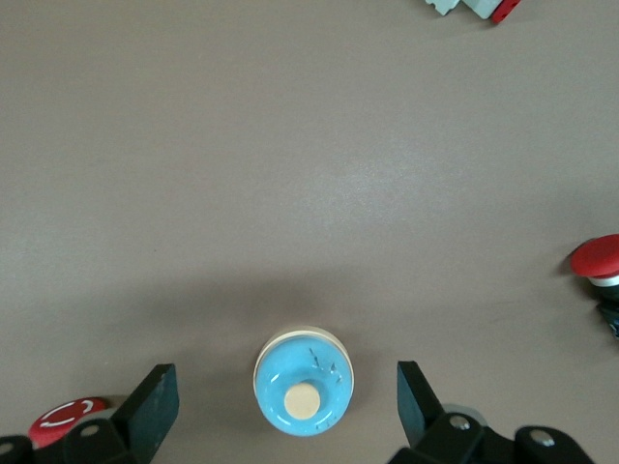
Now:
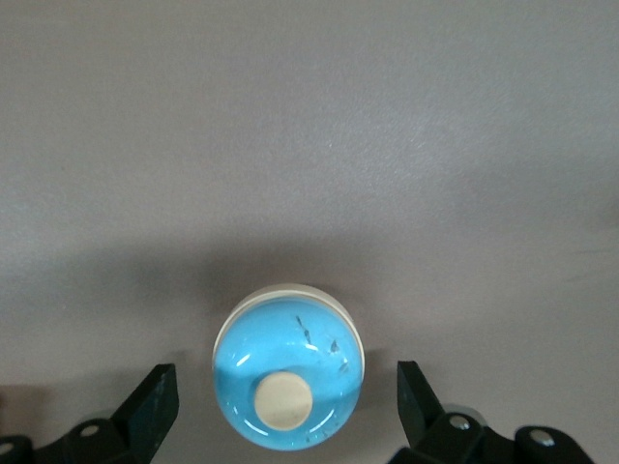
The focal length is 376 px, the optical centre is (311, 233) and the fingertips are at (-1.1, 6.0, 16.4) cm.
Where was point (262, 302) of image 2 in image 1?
[286, 338]
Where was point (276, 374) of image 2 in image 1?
[297, 384]
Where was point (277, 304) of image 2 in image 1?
[295, 340]
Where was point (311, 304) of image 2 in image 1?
[317, 340]
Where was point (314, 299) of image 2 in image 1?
[319, 336]
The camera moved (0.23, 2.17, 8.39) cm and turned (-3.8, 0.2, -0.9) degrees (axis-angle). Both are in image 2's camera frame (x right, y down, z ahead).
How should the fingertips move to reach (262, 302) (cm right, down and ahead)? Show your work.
Same point in image 1: (286, 338)
Lens distortion: small
Without the rotation = (286, 338) rotated by (3.8, -0.2, 0.9) degrees = (284, 311)
Disparity in x = 284 - 262 = 22 px
Pixels from centre = 284 - 311 = -27 px
Depth = (focal length * move right - pixels from centre * move ahead) / disparity = (376 * 0.23 - (-27) * 8.39) / 22 = (86.48 - (-226.53)) / 22 = 313.01 / 22 = 14.2 cm
Right of the camera = (x - centre x) * depth / focal length = (262 - 311) * 14.2 / 376 = -1.9 cm
Down from the camera = (y - centre y) * depth / focal length = (302 - 233) * 14.2 / 376 = 2.6 cm
Offset = (right, down, depth) - fingertips = (-1.9, 2.6, 14.2) - (-1.1, 6.0, 16.4) = (-0.8, -3.4, -2.2) cm
Between the fingers? no
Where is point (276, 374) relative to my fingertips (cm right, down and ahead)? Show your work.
Same point in image 1: (297, 384)
Lens distortion: small
Without the rotation = (297, 384) rotated by (3.8, -0.2, 0.9) degrees = (294, 356)
Disparity in x = 294 - 276 = 18 px
Pixels from centre = 294 - 311 = -17 px
Depth = (focal length * move right - pixels from centre * move ahead) / disparity = (376 * 0.23 - (-17) * 8.39) / 18 = (86.48 - (-142.63)) / 18 = 229.11 / 18 = 12.7 cm
Right of the camera = (x - centre x) * depth / focal length = (276 - 311) * 12.7 / 376 = -1.2 cm
Down from the camera = (y - centre y) * depth / focal length = (374 - 233) * 12.7 / 376 = 4.8 cm
Offset = (right, down, depth) - fingertips = (-1.2, 4.8, 12.7) - (-1.1, 6.0, 16.4) = (-0.1, -1.2, -3.7) cm
Between the fingers? maybe
